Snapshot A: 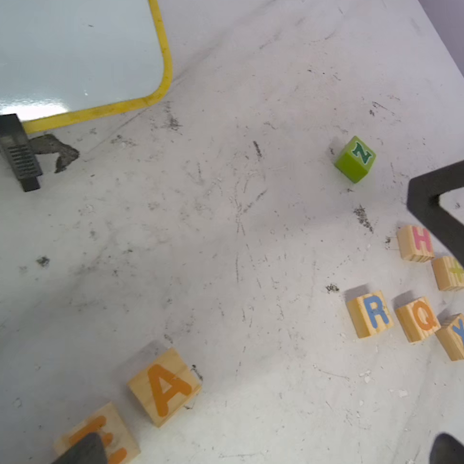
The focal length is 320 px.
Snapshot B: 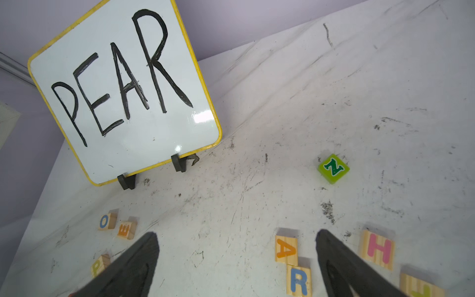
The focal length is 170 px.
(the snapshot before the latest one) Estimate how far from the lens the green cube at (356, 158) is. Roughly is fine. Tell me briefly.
Estimated at 12 in.
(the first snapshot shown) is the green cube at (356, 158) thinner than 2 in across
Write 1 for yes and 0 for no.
1
